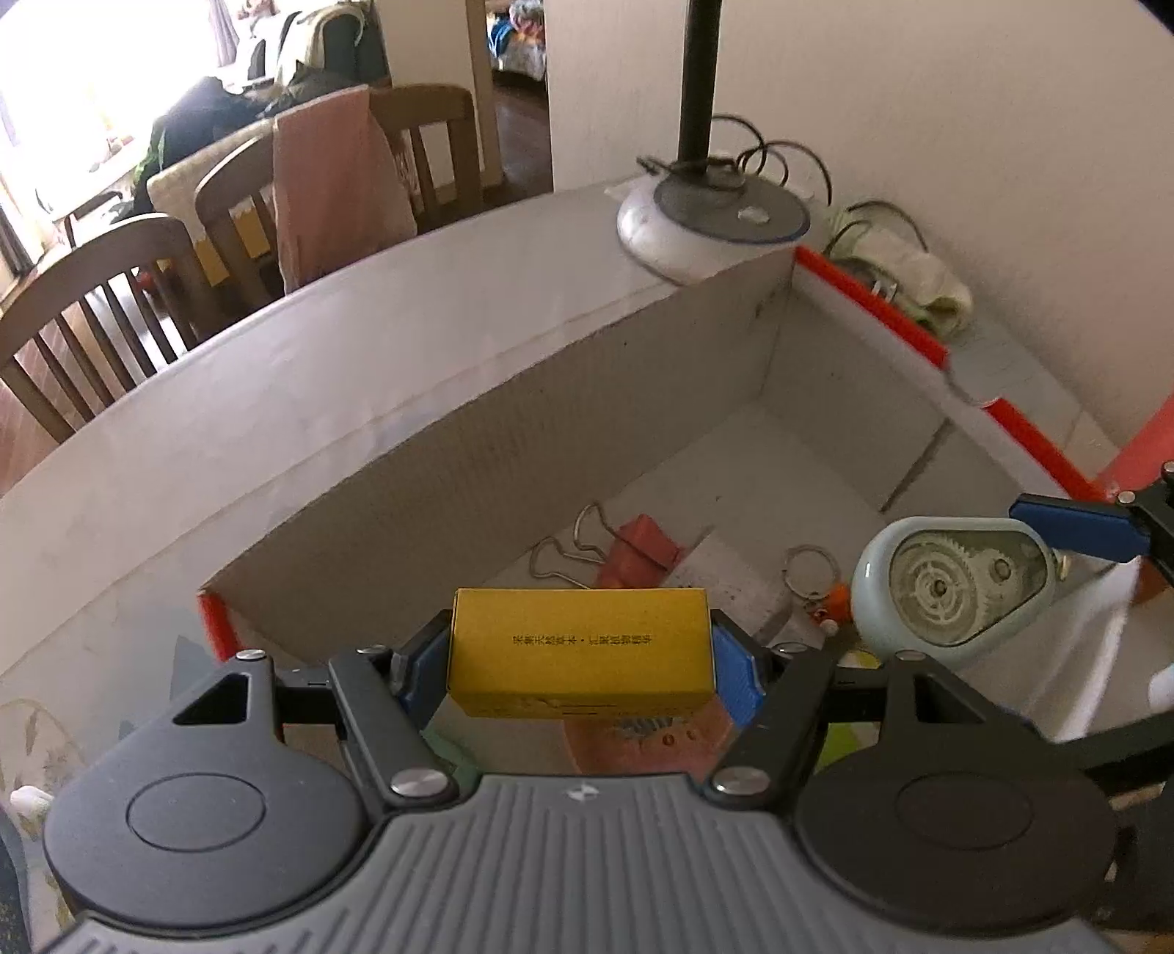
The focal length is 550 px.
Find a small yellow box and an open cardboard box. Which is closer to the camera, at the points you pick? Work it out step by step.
Small yellow box: pixel (582, 650), depth ≈ 12.3 cm
Open cardboard box: pixel (470, 456), depth ≈ 18.6 cm
Compare the depths: 12.3 < 18.6
Closer to the camera: small yellow box
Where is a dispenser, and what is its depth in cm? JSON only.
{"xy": [954, 584], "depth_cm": 13.3}
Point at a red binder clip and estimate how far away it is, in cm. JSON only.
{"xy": [639, 547], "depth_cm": 23.2}
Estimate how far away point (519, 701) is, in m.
0.12
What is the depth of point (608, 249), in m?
0.40
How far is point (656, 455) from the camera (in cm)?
27.3
